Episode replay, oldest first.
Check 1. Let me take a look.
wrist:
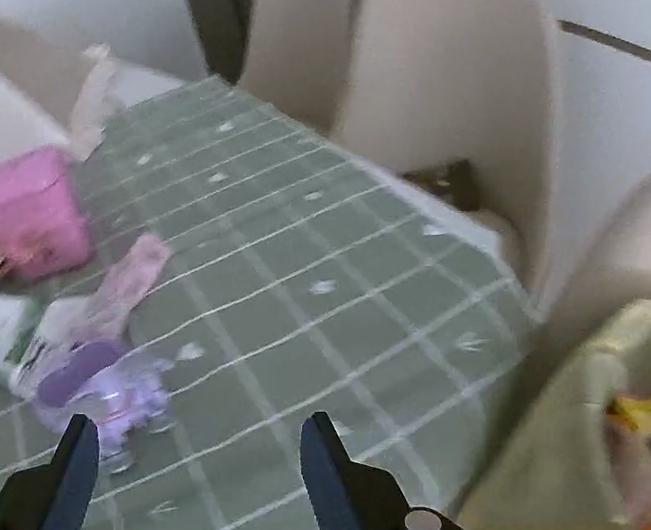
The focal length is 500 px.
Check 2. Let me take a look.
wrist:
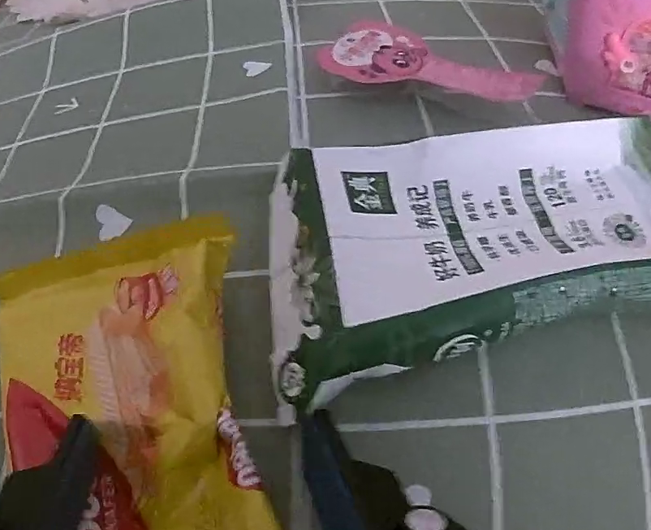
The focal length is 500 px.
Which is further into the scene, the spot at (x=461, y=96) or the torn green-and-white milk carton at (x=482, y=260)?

The spot at (x=461, y=96)

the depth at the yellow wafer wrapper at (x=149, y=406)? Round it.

12 centimeters

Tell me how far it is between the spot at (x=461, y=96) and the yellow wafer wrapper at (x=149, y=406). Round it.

18 centimeters

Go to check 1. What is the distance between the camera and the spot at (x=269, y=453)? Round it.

25 centimeters

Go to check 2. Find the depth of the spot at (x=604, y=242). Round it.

13 centimeters

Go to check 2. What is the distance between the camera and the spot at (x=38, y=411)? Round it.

11 centimeters

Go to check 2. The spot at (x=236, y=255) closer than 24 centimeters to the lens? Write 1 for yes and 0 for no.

1

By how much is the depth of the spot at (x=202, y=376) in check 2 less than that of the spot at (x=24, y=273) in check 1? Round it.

25 centimeters

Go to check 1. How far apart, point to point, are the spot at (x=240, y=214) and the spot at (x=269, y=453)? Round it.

22 centimeters

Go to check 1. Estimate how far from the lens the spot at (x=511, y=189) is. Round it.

88 centimeters

